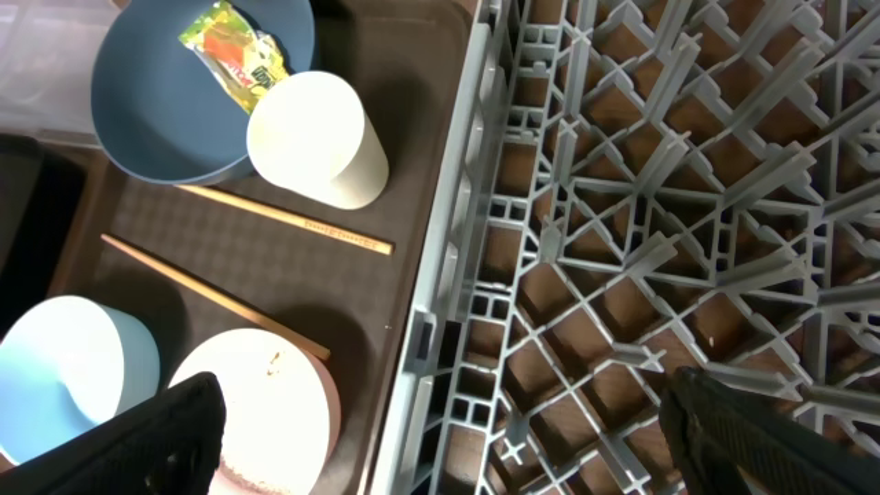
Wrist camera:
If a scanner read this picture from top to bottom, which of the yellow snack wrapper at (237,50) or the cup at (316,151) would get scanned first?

the yellow snack wrapper

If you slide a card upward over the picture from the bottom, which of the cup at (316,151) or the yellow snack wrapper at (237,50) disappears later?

the yellow snack wrapper

